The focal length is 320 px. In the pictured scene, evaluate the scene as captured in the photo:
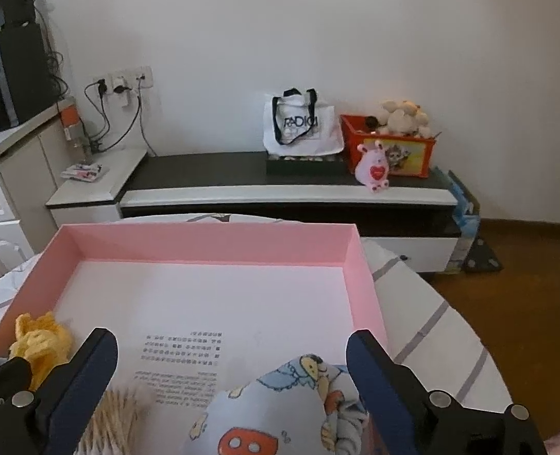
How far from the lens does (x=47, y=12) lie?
87.9 cm

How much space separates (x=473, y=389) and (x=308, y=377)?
181 millimetres

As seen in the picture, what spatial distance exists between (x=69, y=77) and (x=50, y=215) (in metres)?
0.652

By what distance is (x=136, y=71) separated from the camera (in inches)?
44.76

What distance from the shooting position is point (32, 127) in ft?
3.027

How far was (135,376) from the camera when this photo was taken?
21.1 cm

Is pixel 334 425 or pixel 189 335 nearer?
pixel 334 425

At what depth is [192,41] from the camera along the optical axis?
1.096 m

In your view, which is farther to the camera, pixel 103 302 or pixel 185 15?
pixel 185 15

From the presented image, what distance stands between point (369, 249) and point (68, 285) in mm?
332

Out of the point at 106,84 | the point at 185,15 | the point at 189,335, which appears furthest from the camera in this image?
the point at 106,84

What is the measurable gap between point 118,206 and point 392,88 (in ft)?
4.056

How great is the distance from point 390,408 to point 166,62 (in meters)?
1.383

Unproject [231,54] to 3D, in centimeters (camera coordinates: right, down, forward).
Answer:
(-17.3, -70.6, 114.5)

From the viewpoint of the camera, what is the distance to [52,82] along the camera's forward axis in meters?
1.056

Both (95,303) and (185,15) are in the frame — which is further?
(185,15)

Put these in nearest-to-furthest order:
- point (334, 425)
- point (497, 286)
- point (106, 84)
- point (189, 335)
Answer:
point (334, 425)
point (189, 335)
point (106, 84)
point (497, 286)

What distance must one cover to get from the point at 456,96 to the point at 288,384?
158.3 cm

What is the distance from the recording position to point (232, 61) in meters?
1.164

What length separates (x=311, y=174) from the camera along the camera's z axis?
1.227m

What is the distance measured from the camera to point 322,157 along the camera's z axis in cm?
122.9

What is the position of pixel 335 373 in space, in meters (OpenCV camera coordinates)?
(0.034, 0.082, 0.166)

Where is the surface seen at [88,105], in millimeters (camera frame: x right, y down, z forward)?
(-854, -588, 1190)
